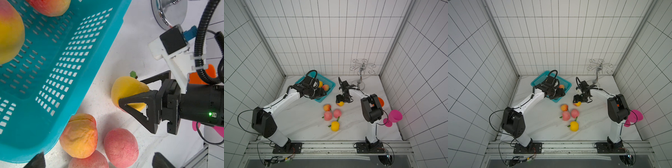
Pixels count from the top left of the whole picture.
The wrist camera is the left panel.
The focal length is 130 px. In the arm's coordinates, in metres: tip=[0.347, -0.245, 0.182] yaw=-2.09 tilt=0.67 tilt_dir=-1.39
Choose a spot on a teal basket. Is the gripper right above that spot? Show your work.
Teal basket: pixel (120, 16)
Where the gripper would land: (50, 111)
Offset right in the image ≈ 0.074 m
Offset up in the image ≈ 0.135 m
Image right, in the arm's axes = (cos(yaw), sin(yaw)) = (cos(-2.09), sin(-2.09)) = (-0.496, -0.868)
Image up, in the arm's axes = (-sin(yaw), cos(yaw)) = (0.868, -0.496)
Move = offset right × image right + offset up × image up = 0.074 × (-0.496, -0.868) + 0.135 × (0.868, -0.496) = (0.080, -0.131) m
Target = tip + move = (0.347, -0.245) + (0.080, -0.131) = (0.427, -0.376) m
Length of the move = √(0.080² + (-0.131)²) = 0.153 m
Lined up (within 0.02 m)? 0.153 ≥ 0.02, so no
